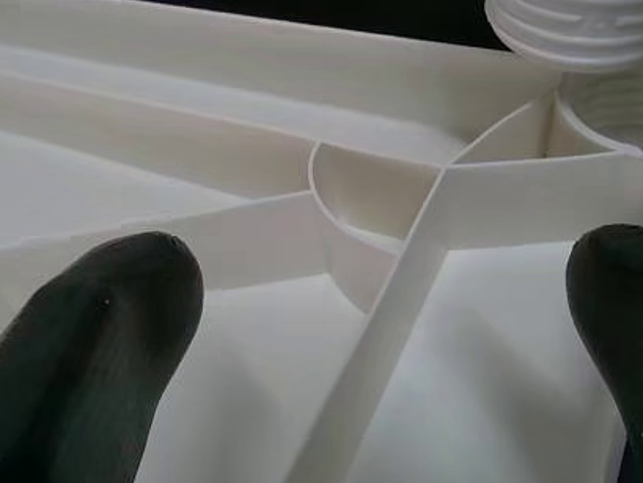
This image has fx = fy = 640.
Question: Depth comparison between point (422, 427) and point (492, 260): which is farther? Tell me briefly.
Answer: Comparing how far point (422, 427) and point (492, 260) are from the camera, the farther is point (492, 260).

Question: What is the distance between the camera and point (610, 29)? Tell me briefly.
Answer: From where the picture was taken, point (610, 29) is about 14.8 cm away.

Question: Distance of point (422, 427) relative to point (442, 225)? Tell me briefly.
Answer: Between point (442, 225) and point (422, 427), the distance is 5.2 cm.

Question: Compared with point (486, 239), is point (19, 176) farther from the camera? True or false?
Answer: true

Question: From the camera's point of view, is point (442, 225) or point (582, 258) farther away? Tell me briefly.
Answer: For point (582, 258) versus point (442, 225), the deeper object is point (442, 225).

